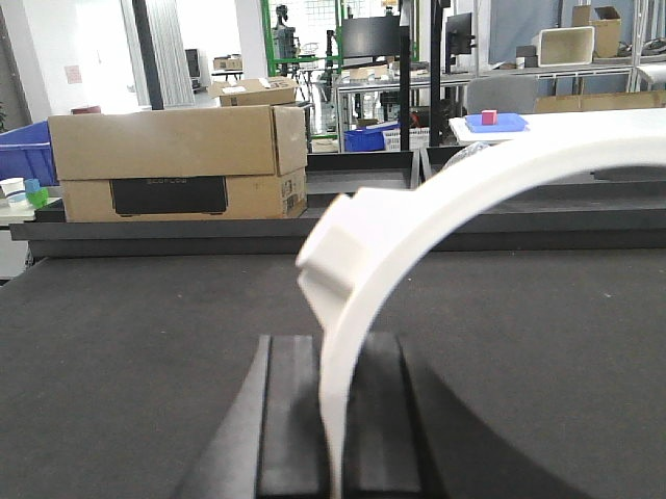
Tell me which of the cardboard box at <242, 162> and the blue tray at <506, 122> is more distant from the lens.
The blue tray, it's more distant.
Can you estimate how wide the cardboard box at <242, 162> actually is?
Around 8.5 inches, I'd say.
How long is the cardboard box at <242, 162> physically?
I'd say 19.6 inches.
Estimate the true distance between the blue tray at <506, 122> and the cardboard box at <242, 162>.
Straight line: 58.6 inches.
